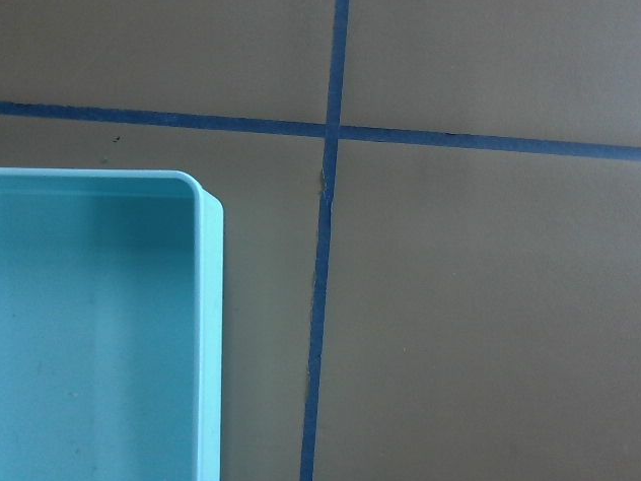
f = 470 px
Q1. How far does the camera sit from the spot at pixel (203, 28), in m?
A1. About 0.351 m

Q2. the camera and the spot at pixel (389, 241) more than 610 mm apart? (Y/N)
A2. N

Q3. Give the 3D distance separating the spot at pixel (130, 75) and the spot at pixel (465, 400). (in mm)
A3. About 357 mm

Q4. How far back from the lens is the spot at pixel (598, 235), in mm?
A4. About 360 mm

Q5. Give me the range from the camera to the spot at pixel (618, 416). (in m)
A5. About 0.367 m

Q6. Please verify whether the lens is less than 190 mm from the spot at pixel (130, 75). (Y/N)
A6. N

